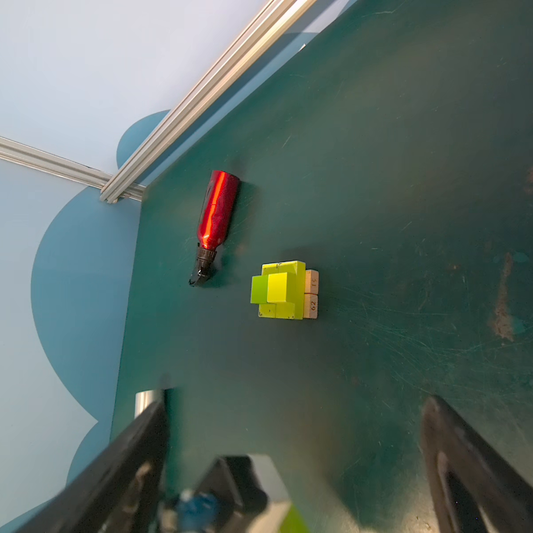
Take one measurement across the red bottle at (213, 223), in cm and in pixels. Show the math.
True size ≈ 17.2 cm
Endpoints: (198, 284), (227, 173)
Size in the image = √((227 − 198)² + (284 − 173)²) = 115 px
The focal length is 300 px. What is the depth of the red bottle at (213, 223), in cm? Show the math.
Distance from the camera = focal length × true size / size in the image = 300 × 17.2 / 115 = 44.9 cm
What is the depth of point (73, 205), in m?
0.762
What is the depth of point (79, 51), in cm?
48.9
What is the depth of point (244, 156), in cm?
50.8
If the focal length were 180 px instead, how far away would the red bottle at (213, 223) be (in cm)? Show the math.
Distance from the camera = focal length × true size / size in the image = 180 × 17.2 / 115 = 26.9 cm
